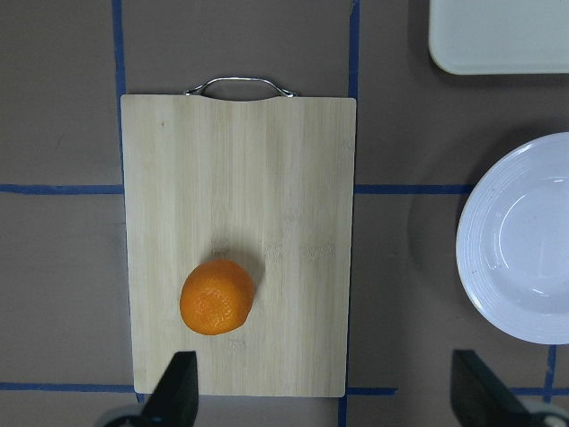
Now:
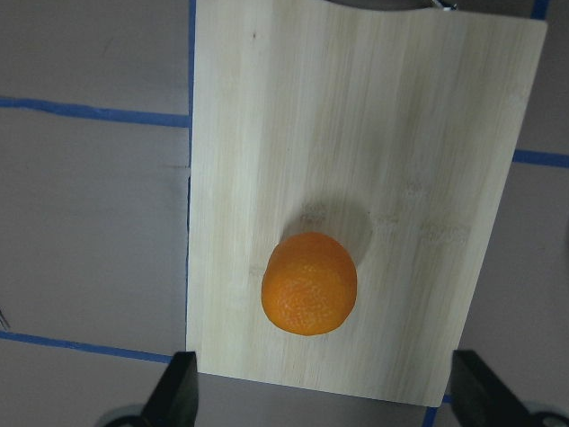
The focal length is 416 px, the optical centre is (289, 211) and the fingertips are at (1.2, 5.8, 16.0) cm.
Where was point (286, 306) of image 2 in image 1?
[196, 311]
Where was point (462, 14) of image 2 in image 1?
[299, 98]
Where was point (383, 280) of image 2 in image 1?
[280, 293]
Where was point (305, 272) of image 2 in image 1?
[207, 283]
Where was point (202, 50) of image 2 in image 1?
[127, 137]
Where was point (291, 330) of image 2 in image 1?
[203, 331]
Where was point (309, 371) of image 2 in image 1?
[235, 378]
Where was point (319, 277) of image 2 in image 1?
[218, 285]
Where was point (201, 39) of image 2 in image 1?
[126, 129]
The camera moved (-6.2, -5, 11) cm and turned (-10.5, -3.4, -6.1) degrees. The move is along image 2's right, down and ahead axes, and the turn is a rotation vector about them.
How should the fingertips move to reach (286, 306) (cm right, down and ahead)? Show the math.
Match in image 1: (196, 311)
Lens distortion: small
Without the rotation = (196, 311) rotated by (10.5, 3.4, 6.1) degrees = (218, 224)
Disparity in y = 224 - 306 = -82 px
Pixels from centre = 224 - 211 = 13 px
Depth = (focal length * move down - pixels from centre * move ahead) / disparity = (416 * (-5) - 13 * 11) / (-82) = (-2080 - 143) / (-82) = -2223 / (-82) = 27.1 cm
Right of the camera = (x - centre x) * depth / focal length = (286 - 289) * 27.1 / 416 = -0.2 cm
Down from the camera = (y - centre y) * depth / focal length = (306 - 211) * 27.1 / 416 = 6.2 cm
From the fingertips = (right, down, depth) - fingertips = (-0.2, 6.2, 27.1) - (1.2, 5.8, 16.0) = (-1.4, 0.4, 11.1) cm
Between the fingers? no
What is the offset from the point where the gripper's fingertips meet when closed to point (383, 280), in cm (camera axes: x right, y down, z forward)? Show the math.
Match in image 1: (280, 293)
Lens distortion: small
Without the rotation = (280, 293) rotated by (10.5, 3.4, 6.1) degrees = (300, 216)
Disparity in x = 300 - 383 = -83 px
Pixels from centre = 300 - 289 = 11 px
Depth = (focal length * move right - pixels from centre * move ahead) / disparity = (416 * (-6.2) - 11 * 11) / (-83) = (-2579.2 - 121) / (-83) = -2700.2 / (-83) = 32.5 cm
Right of the camera = (x - centre x) * depth / focal length = (383 - 289) * 32.5 / 416 = 7.3 cm
Down from the camera = (y - centre y) * depth / focal length = (280 - 211) * 32.5 / 416 = 5.4 cm
From the fingertips = (right, down, depth) - fingertips = (7.3, 5.4, 32.5) - (1.2, 5.8, 16.0) = (6.1, -0.4, 16.5) cm
Between the fingers? no
